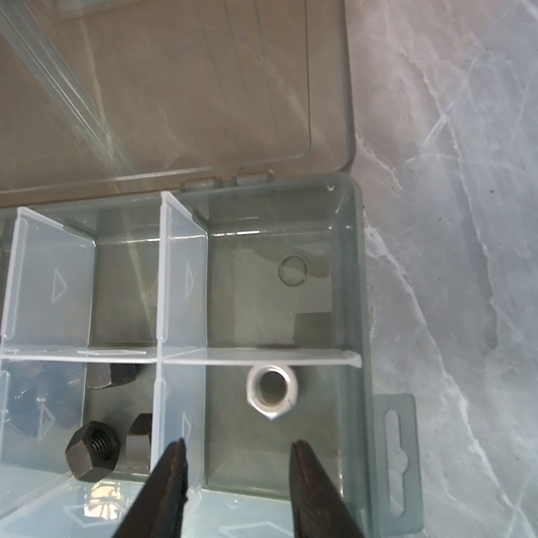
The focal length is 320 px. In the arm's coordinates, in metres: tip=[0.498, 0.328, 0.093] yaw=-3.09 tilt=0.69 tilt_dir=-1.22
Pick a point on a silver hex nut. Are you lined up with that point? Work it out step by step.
Silver hex nut: pixel (273, 391)
Where the gripper would land, going straight down: (265, 412)
Error right in the picture ≈ 0.002 m
Error up in the picture ≈ 0.008 m
Picture right, in the arm's axes = (cos(yaw), sin(yaw)) = (cos(-3.09), sin(-3.09)) = (-0.999, -0.052)
Picture up, in the arm's axes = (-sin(yaw), cos(yaw)) = (0.052, -0.999)
Move = error right * picture right + error up * picture up = 0.002 * (-0.999, -0.052) + 0.008 * (0.052, -0.999) = (-0.002, -0.008) m
Goal = tip + move = (0.498, 0.328) + (-0.002, -0.008) = (0.496, 0.320) m
Distance to move = sqrt((-0.002)^2 + (-0.008)^2) = 0.008 m
Lined up (within 0.02 m)? 0.008 < 0.02, so yes
